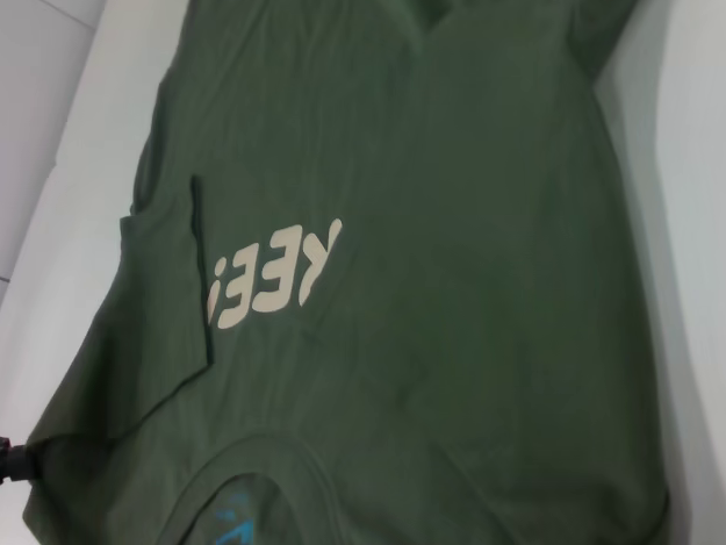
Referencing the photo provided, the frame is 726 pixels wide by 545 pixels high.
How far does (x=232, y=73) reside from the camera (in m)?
0.57

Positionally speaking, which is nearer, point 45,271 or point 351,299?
point 351,299

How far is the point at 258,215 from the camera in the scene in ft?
1.51

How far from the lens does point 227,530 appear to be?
387 millimetres

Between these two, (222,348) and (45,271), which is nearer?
(222,348)

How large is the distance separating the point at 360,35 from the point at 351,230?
0.446 feet

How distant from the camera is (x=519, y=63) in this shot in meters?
0.31

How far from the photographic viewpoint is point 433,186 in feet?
1.09

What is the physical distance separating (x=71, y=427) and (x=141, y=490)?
7.2cm

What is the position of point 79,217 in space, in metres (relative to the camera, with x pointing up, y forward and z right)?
(0.060, 0.777, -0.309)

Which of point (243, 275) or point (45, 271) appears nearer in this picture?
point (243, 275)

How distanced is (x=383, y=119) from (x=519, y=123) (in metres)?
0.10

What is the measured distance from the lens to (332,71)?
0.45 metres

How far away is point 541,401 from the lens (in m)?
0.26

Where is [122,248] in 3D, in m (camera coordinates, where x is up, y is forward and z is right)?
(0.021, 0.603, -0.204)

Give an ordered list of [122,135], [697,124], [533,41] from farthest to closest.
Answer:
[122,135], [533,41], [697,124]

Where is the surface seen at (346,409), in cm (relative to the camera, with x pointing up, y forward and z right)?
(-6.6, 34.0, -0.8)

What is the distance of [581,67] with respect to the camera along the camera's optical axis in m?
0.29

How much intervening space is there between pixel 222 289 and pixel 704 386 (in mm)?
307

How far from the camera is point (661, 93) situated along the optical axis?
0.28 metres

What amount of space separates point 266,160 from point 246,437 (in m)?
0.18

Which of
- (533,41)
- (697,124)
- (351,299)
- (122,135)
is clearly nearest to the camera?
(697,124)

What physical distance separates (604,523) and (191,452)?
28.0 centimetres
